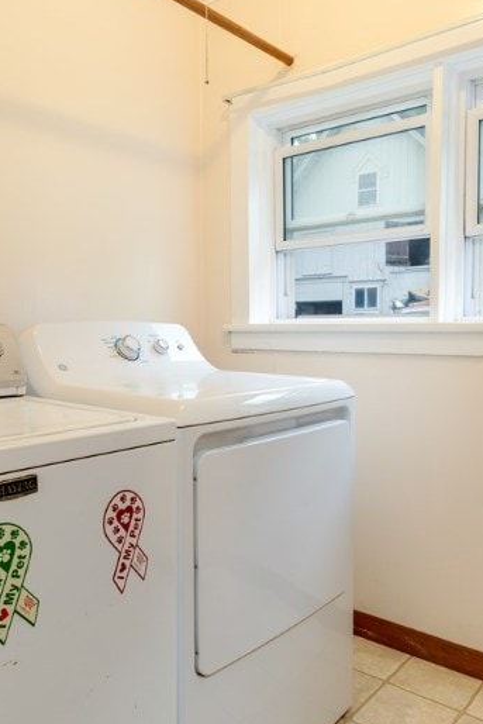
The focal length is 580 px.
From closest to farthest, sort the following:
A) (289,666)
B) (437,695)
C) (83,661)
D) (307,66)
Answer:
(83,661), (289,666), (437,695), (307,66)

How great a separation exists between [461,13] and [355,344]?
1.08 m

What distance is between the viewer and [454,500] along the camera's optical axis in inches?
76.0

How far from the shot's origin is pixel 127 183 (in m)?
2.19

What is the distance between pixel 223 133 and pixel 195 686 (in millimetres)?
2048

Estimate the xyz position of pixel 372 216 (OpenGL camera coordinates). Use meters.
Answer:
(0.49, 0.55, -2.22)

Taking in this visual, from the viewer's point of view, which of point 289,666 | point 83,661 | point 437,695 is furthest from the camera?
point 437,695

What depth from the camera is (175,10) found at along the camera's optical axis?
2.35 m

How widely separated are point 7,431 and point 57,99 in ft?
4.53

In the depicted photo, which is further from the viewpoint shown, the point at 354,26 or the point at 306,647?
the point at 354,26

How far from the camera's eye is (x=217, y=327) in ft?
8.28

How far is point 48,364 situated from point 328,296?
1.22 metres

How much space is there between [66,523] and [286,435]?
632mm

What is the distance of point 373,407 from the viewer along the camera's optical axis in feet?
6.88

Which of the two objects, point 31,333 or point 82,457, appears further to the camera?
point 31,333

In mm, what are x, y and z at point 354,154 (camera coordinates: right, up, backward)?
(434, 803, -2282)

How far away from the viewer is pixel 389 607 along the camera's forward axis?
2.09 meters

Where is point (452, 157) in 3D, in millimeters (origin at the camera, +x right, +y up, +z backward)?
(699, 679, -1969)

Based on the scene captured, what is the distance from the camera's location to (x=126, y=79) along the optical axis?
2.17m

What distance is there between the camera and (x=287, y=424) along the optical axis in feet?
4.87

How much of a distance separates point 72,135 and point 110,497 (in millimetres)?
1448

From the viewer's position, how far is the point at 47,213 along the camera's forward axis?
1.94 m
